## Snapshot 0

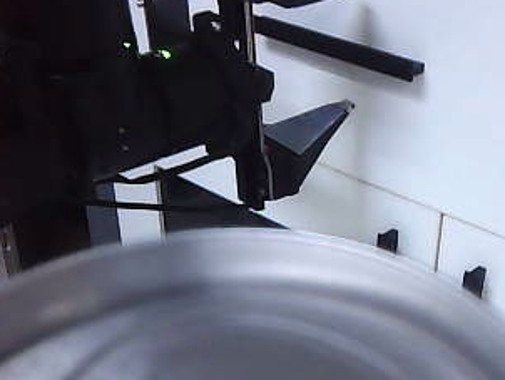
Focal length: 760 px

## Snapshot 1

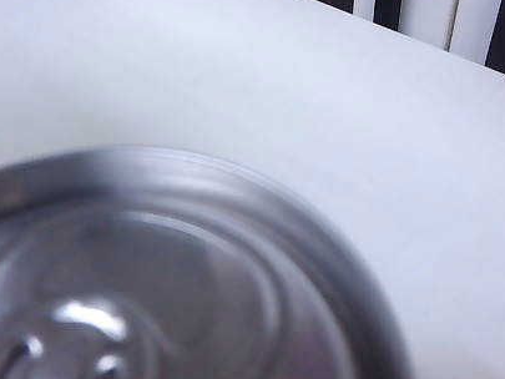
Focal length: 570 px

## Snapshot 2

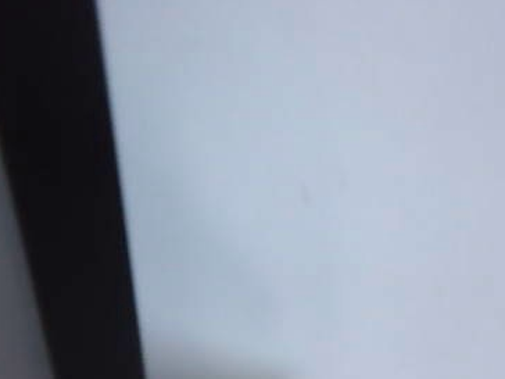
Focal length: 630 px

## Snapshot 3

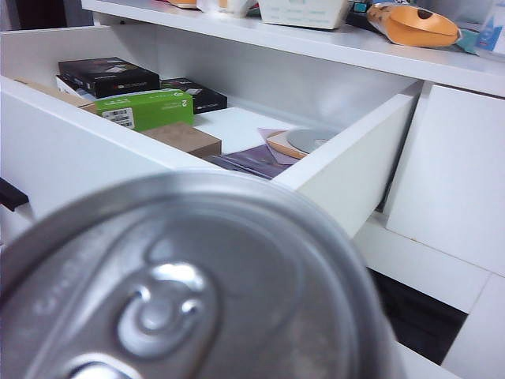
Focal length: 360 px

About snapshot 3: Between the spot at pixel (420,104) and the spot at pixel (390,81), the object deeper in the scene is the spot at pixel (390,81).
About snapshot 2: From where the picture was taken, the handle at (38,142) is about 0.089 meters away.
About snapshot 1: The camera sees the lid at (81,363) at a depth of 0.180 meters.
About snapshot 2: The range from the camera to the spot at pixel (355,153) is 0.104 meters.
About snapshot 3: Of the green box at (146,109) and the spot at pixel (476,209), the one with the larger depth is the green box at (146,109).
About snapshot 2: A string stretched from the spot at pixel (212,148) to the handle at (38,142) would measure 0.026 meters.
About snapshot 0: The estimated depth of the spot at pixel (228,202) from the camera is 0.707 meters.
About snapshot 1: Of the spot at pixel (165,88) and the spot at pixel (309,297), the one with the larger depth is the spot at pixel (165,88).
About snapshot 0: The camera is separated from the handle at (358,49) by 0.521 meters.
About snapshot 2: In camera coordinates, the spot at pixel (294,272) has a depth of 0.114 meters.
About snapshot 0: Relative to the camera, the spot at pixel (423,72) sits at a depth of 0.500 meters.
